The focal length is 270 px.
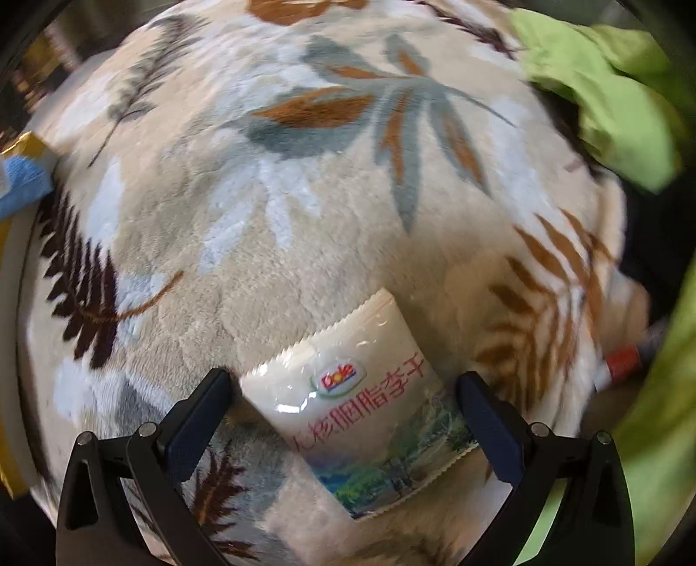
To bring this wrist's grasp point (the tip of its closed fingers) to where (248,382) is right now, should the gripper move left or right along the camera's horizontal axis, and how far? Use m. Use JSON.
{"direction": "left", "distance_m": 0.032}

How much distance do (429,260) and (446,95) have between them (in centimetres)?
9.7

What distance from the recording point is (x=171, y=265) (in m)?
0.087

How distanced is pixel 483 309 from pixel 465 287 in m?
0.012

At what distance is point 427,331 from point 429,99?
11.4 cm

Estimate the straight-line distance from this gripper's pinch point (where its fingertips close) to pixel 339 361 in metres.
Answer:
0.050

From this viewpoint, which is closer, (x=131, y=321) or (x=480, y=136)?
(x=131, y=321)

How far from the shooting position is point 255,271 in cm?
9.0

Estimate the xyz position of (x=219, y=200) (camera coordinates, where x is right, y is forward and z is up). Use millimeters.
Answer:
(-48, 91, 36)

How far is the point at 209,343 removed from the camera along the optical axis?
0.086m

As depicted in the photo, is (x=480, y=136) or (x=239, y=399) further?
(x=480, y=136)

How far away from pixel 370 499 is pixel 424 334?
2.63 inches

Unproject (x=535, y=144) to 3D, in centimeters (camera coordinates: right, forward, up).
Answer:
(11.2, 10.9, 8.8)

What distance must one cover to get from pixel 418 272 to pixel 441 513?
11.2 cm

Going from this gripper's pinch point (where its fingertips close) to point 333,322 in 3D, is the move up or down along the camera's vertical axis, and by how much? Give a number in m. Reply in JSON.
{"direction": "up", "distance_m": 0.025}

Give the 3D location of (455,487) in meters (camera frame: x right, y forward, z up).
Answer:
(0.049, 0.089, -0.086)

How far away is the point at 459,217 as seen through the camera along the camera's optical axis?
0.327 ft

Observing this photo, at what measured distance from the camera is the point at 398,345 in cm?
8.5

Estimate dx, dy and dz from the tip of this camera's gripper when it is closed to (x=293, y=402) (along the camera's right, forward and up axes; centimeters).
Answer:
(-1.7, -5.0, 0.0)

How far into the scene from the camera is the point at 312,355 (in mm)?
83

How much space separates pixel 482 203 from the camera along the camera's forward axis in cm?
10.1

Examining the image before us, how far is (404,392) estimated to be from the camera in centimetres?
8.5

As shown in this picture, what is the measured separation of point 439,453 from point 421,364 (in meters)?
0.038

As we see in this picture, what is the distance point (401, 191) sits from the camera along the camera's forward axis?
98 mm
